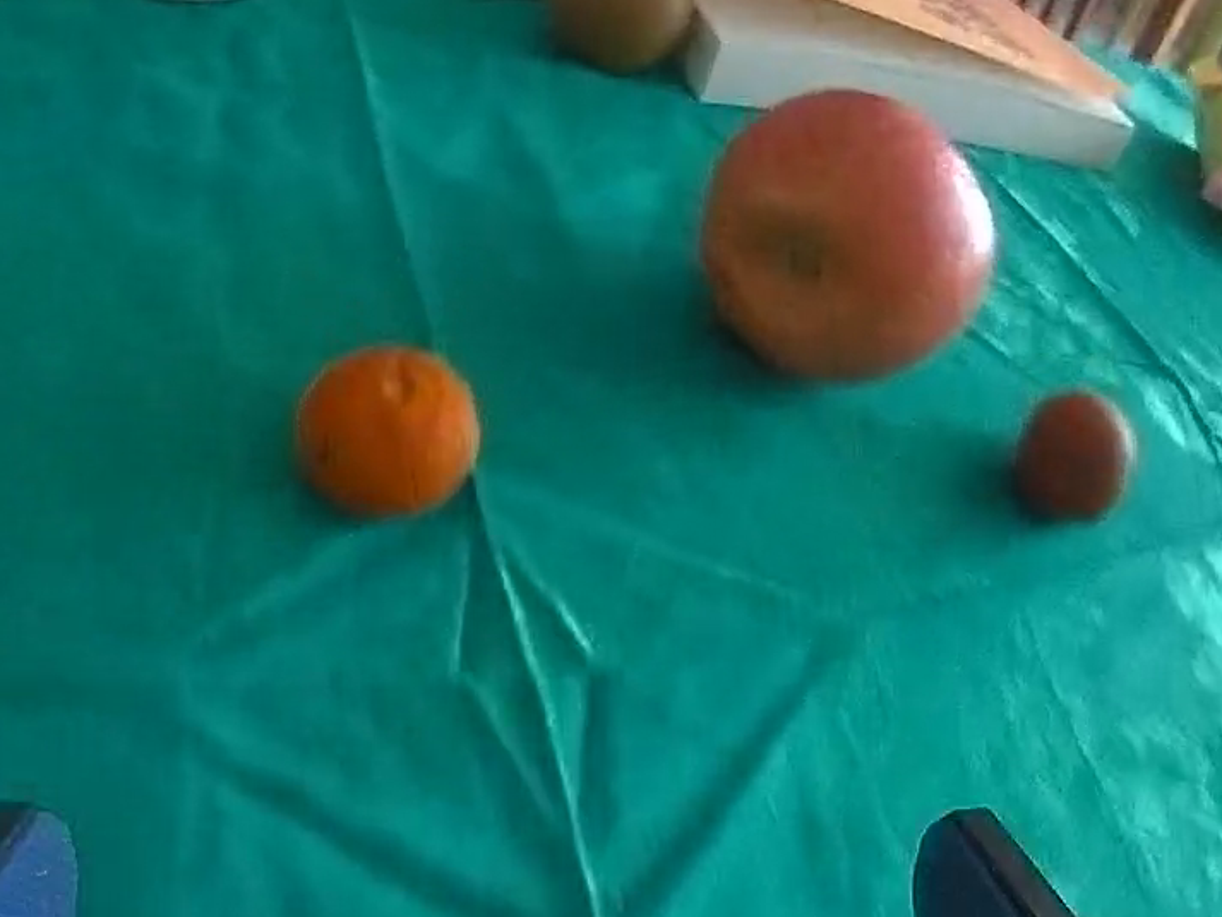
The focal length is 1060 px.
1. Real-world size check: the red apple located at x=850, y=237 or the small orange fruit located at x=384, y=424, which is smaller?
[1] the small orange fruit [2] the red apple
[1] the small orange fruit
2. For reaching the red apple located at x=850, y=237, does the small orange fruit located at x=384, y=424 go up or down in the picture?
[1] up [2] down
[1] up
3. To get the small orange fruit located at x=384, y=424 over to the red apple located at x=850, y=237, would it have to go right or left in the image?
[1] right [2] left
[1] right
